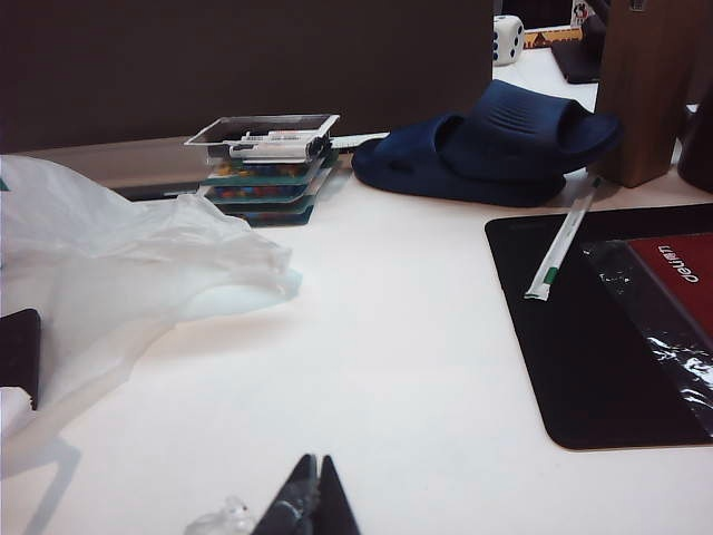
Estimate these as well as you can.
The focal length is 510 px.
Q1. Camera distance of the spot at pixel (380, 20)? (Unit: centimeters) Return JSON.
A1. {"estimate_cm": 67.4}

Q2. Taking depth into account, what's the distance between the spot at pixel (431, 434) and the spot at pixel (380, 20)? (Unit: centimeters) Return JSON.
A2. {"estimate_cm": 55.3}

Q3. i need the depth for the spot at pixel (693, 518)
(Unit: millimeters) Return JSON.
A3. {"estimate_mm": 269}

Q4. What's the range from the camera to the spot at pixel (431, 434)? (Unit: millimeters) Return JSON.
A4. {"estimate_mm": 334}

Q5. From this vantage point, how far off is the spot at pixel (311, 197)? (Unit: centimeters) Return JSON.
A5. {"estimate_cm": 62.9}

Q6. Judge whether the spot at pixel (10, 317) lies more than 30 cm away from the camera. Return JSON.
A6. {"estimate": true}

